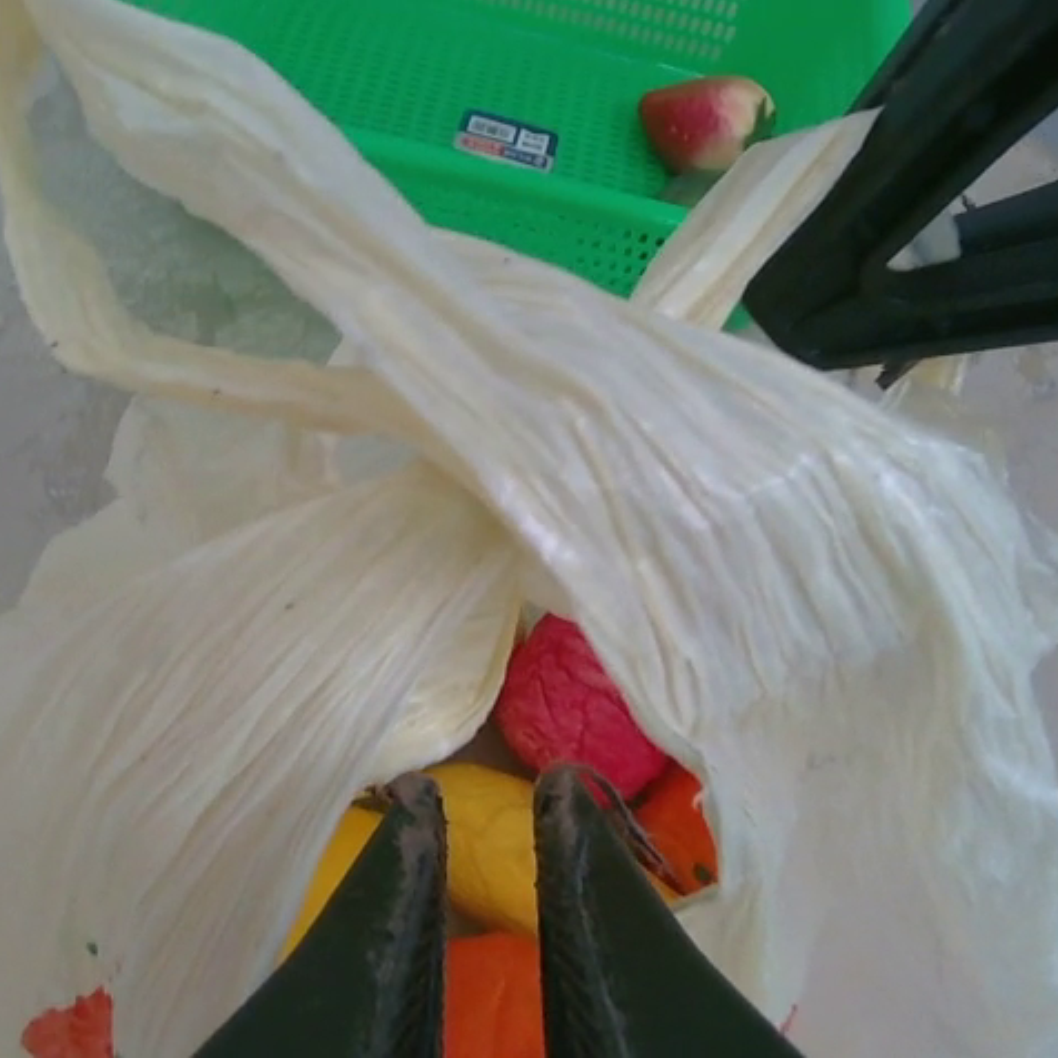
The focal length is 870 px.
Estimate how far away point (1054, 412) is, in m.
0.456
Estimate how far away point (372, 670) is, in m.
0.090
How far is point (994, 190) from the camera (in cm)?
53.0
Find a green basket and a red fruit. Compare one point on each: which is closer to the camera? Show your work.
Green basket: pixel (394, 67), depth ≈ 49.3 cm
Red fruit: pixel (701, 123), depth ≈ 44.7 cm
Depths: 44.7 < 49.3
Answer: red fruit
